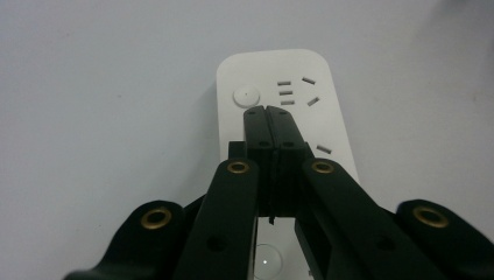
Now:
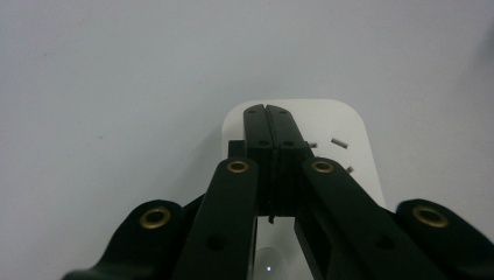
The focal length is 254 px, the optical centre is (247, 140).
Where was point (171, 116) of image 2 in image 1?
[176, 77]
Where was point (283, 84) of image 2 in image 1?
[268, 48]
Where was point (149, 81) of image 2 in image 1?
[156, 51]
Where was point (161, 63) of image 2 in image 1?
[165, 37]
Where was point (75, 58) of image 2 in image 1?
[92, 37]
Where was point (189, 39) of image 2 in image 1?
[187, 15]
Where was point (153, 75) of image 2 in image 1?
[159, 46]
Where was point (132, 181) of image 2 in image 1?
[148, 128]
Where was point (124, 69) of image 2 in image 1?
[134, 43]
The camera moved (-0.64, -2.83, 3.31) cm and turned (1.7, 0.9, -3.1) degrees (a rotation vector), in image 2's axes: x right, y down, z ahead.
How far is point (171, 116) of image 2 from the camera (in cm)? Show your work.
In image 1: (176, 77)
Lens distortion: small
With the camera's turn undone = (176, 77) rotated by (-1.7, -0.9, 3.1) degrees = (176, 81)
Disparity in y = 81 − 116 = -35 px
Pixels from centre = 81 − 140 = -59 px
Depth = (focal length × move down − pixels from centre × move ahead) ÷ disparity = (254 × (-2.83) − (-59) × 3.31) ÷ (-35) = (-718.82 − (-195.29)) ÷ (-35) = -523.53 ÷ (-35) = 15.0 cm
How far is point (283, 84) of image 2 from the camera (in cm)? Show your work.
In image 1: (268, 48)
Lens distortion: small
With the camera's turn undone = (268, 48) rotated by (-1.7, -0.9, 3.1) degrees = (268, 58)
Disparity in y = 58 − 84 = -26 px
Pixels from centre = 58 − 140 = -82 px
Depth = (focal length × move down − pixels from centre × move ahead) ÷ disparity = (254 × (-2.83) − (-82) × 3.31) ÷ (-26) = (-718.82 − (-271.42)) ÷ (-26) = -447.4 ÷ (-26) = 17.2 cm
